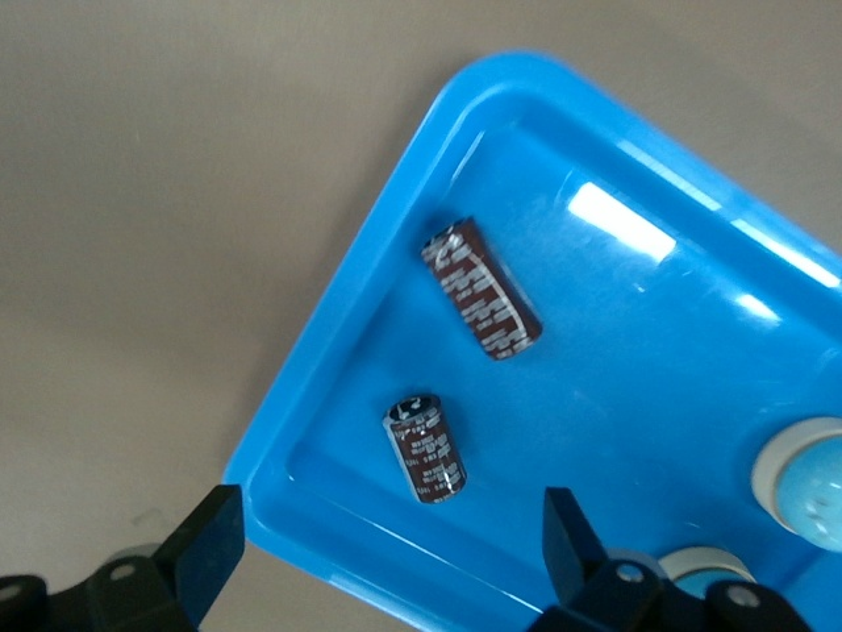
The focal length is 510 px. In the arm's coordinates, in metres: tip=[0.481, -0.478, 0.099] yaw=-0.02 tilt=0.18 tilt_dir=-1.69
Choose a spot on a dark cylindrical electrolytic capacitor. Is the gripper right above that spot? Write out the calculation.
Dark cylindrical electrolytic capacitor: at (416, 424)
Where the gripper would land: (406, 404)
Error right in the image ≈ 0.005 m
Error up in the image ≈ -0.006 m
Image right, in the arm's axes = (cos(yaw), sin(yaw)) = (cos(-0.02), sin(-0.02)) = (1.000, -0.020)
Image up, in the arm's axes = (-sin(yaw), cos(yaw)) = (0.020, 1.000)
Move = error right × image right + error up × image up = 0.005 × (1.000, -0.020) + (-0.006) × (0.020, 1.000) = (0.005, -0.006) m
Goal = tip + move = (0.481, -0.478) + (0.005, -0.006) = (0.486, -0.484) m
Length of the move = √(0.005² + (-0.006)²) = 0.008 m
Lined up (within 0.02 m)? 0.008 < 0.02, so yes
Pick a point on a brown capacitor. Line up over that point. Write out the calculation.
Brown capacitor: at (475, 282)
Where the gripper would land: (406, 404)
Error right in the image ≈ 0.032 m
Error up in the image ≈ 0.062 m
Image right, in the arm's axes = (cos(yaw), sin(yaw)) = (cos(-0.02), sin(-0.02)) = (1.000, -0.020)
Image up, in the arm's axes = (-sin(yaw), cos(yaw)) = (0.020, 1.000)
Move = error right × image right + error up × image up = 0.032 × (1.000, -0.020) + 0.062 × (0.020, 1.000) = (0.033, 0.061) m
Goal = tip + move = (0.481, -0.478) + (0.033, 0.061) = (0.514, -0.417) m
Length of the move = √(0.033² + 0.061²) = 0.069 m
Lined up already (within 0.02 m)? 0.069 ≥ 0.02, so no
